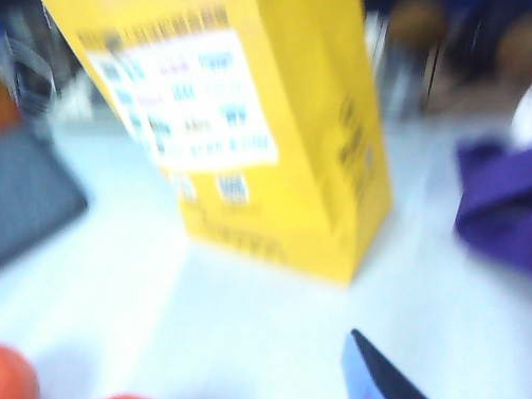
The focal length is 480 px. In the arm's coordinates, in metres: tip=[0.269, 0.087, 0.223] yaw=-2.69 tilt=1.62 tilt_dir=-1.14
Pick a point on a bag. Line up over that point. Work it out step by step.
Bag: pixel (220, 89)
Where the gripper would land: below the picture
Error right in the picture ≈ 0.008 m
Error up in the picture ≈ 0.190 m
Picture right, in the arm's axes = (cos(yaw), sin(yaw)) = (cos(-2.69), sin(-2.69)) = (-0.900, -0.436)
Picture up, in the arm's axes = (-sin(yaw), cos(yaw)) = (0.436, -0.900)
Move = error right × picture right + error up × picture up = 0.008 × (-0.900, -0.436) + 0.190 × (0.436, -0.900) = (0.076, -0.174) m
Target = tip + move = (0.269, 0.087) + (0.076, -0.174) = (0.345, -0.087) m
Length of the move = √(0.076² + (-0.174)²) = 0.190 m
Lined up already (within 0.02 m)? 0.190 ≥ 0.02, so no
